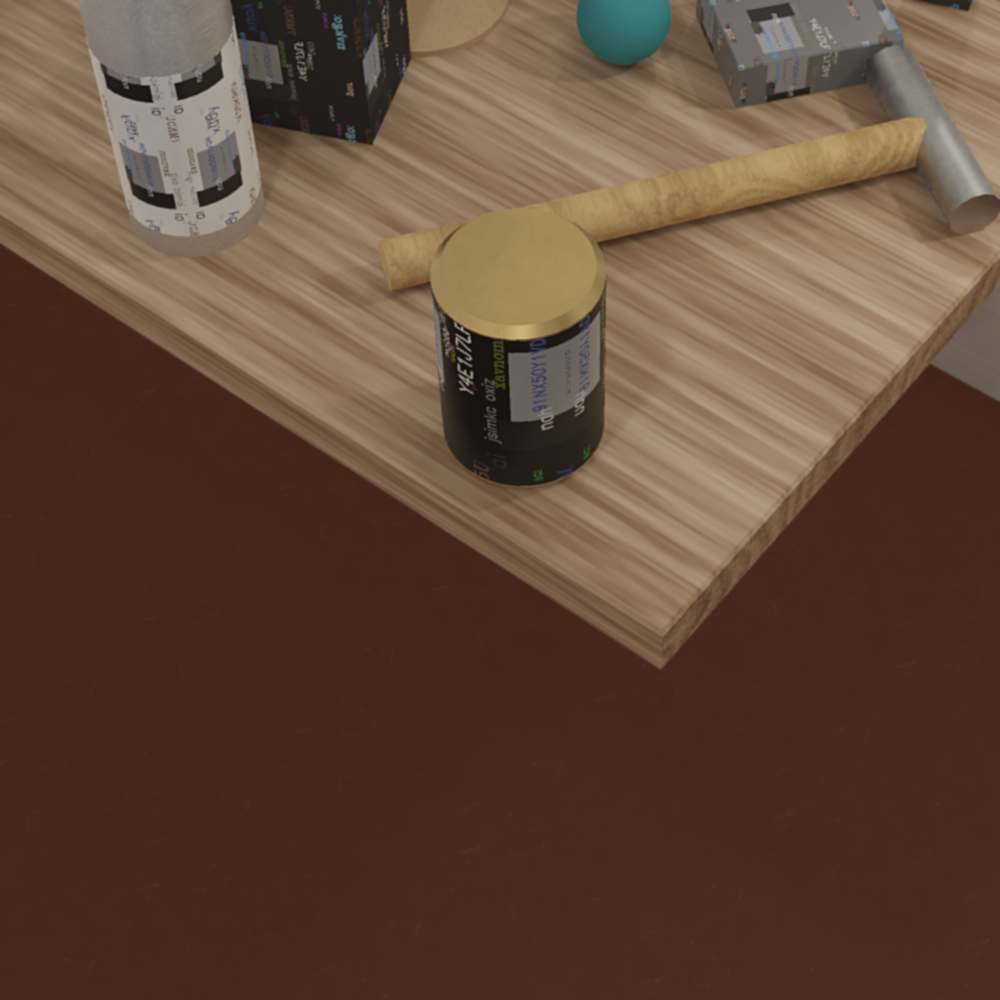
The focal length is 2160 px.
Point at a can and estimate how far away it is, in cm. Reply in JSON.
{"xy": [520, 345], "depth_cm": 88.9}
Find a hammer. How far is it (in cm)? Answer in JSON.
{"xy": [772, 175], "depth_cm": 105.3}
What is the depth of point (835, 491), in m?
2.05
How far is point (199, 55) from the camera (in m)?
0.97
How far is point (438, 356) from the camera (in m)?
0.94
